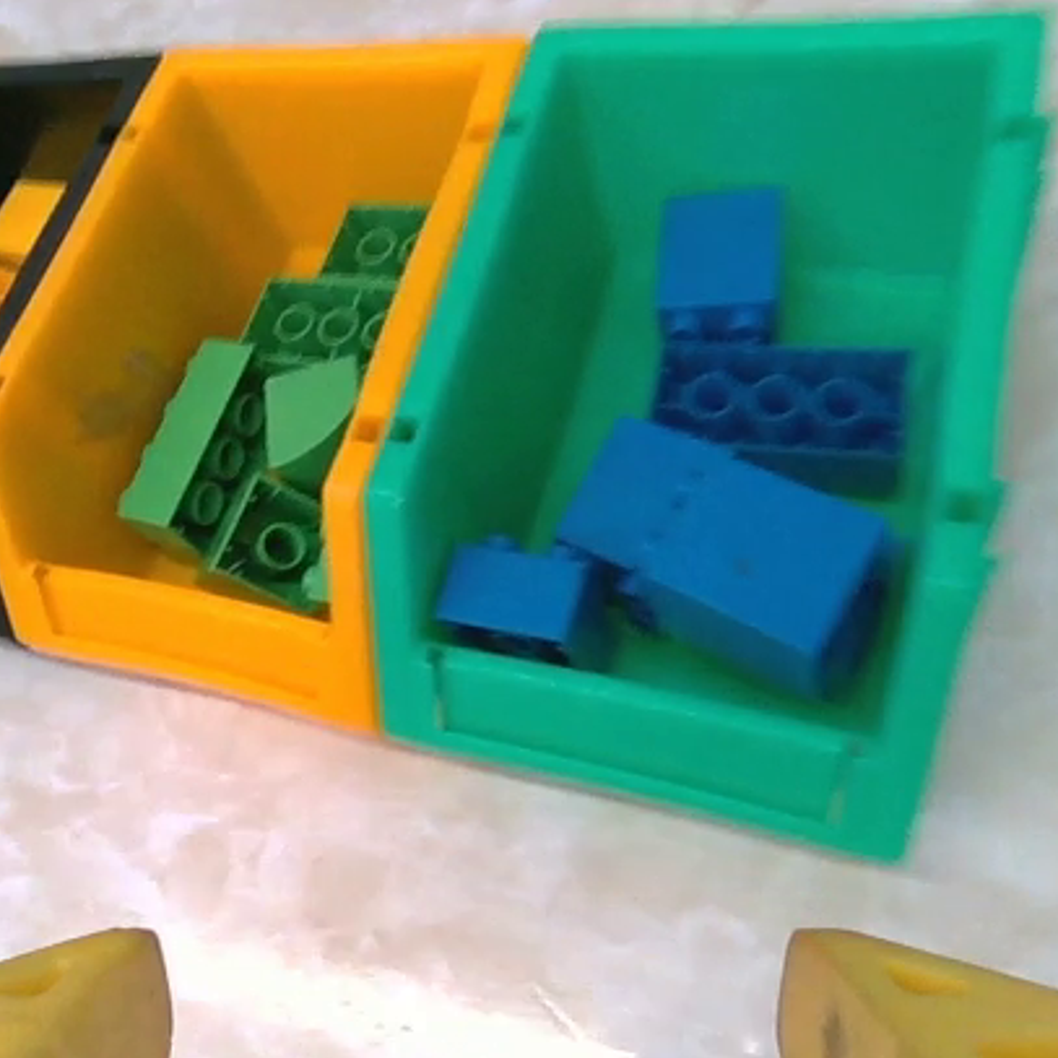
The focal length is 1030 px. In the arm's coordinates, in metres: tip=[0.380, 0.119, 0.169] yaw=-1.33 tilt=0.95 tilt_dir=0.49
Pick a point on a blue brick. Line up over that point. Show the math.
Blue brick: at (718, 235)
Spot straight below the gripper: (698, 1048)
Error right in the picture ~ 0.031 m
Error up in the picture ~ 0.198 m
Picture right, in the arm's axes = (cos(yaw), sin(yaw)) = (cos(-1.33), sin(-1.33)) = (0.238, -0.971)
Picture up, in the arm's axes = (-sin(yaw), cos(yaw)) = (0.971, 0.238)
Move = error right * picture right + error up * picture up = 0.031 * (0.238, -0.971) + 0.198 * (0.971, 0.238) = (0.200, 0.017) m
Target = tip + move = (0.380, 0.119) + (0.200, 0.017) = (0.580, 0.136) m
Distance to move = sqrt(0.200**2 + 0.017**2) = 0.201 m
Lined up already (within 0.02 m)? 0.201 >= 0.02, so no
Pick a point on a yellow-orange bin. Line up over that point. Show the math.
Yellow-orange bin: at (245, 154)
Spot straight below the gripper: (698, 1048)
Error right in the picture ~ -0.109 m
Error up in the picture ~ 0.262 m
Picture right, in the arm's axes = (cos(yaw), sin(yaw)) = (cos(-1.33), sin(-1.33)) = (0.238, -0.971)
Picture up, in the arm's axes = (-sin(yaw), cos(yaw)) = (0.971, 0.238)
Move = error right * picture right + error up * picture up = -0.109 * (0.238, -0.971) + 0.262 * (0.971, 0.238) = (0.228, 0.168) m
Target = tip + move = (0.380, 0.119) + (0.228, 0.168) = (0.608, 0.287) m
Distance to move = sqrt(0.228**2 + 0.168**2) = 0.283 m
Lined up already (within 0.02 m)? 0.283 >= 0.02, so no
